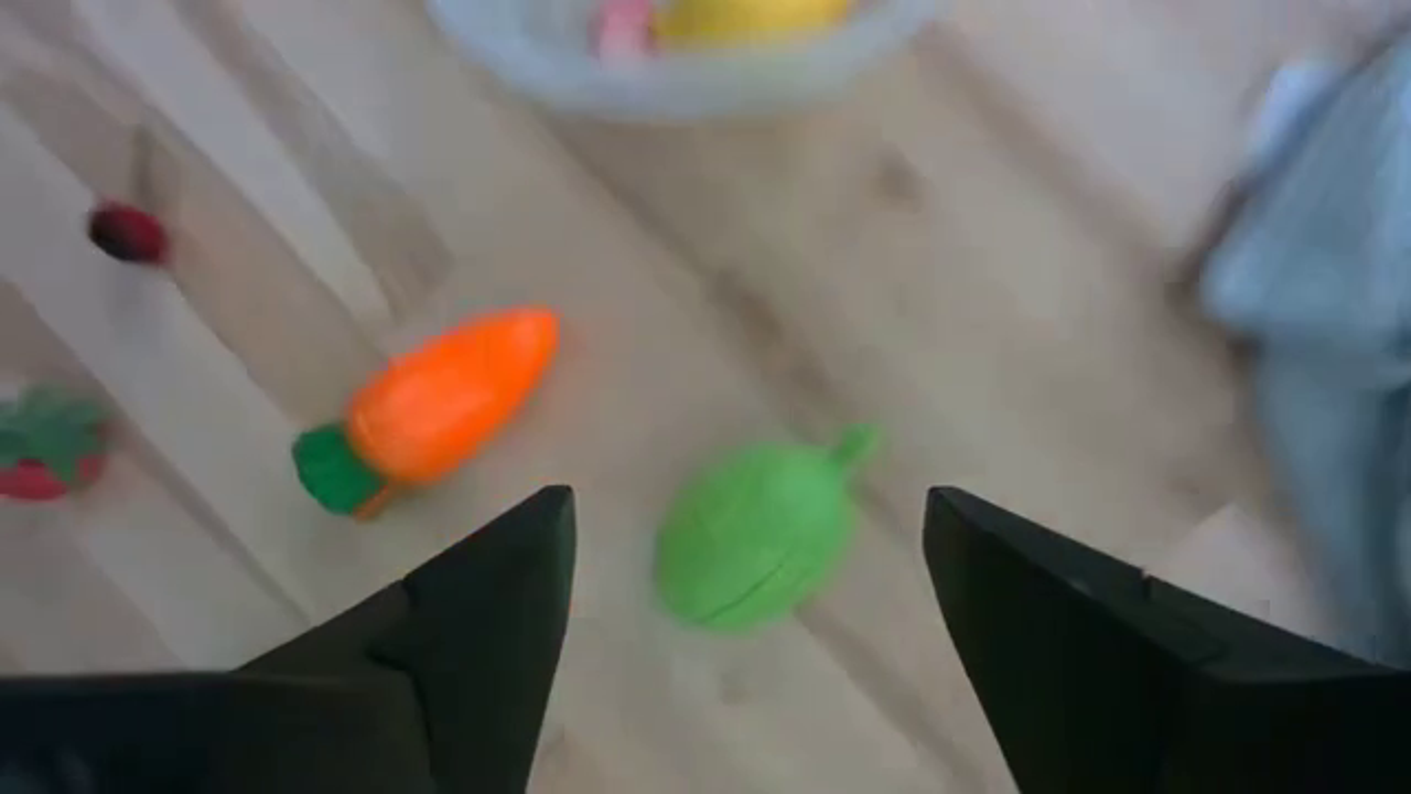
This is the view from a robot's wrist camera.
Measure the width of the small green toy melon at [757, 530] from the image. I need it in inches.
2.4

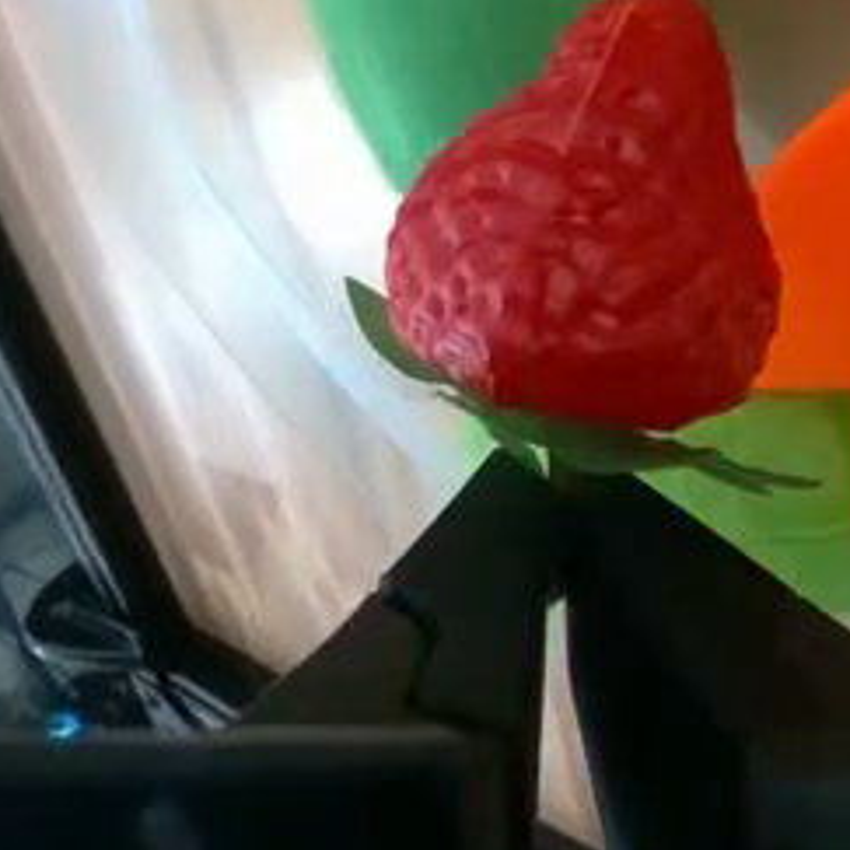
Measure the width of the red strawberry at [582, 271] from the image. I need it in inches.
1.3

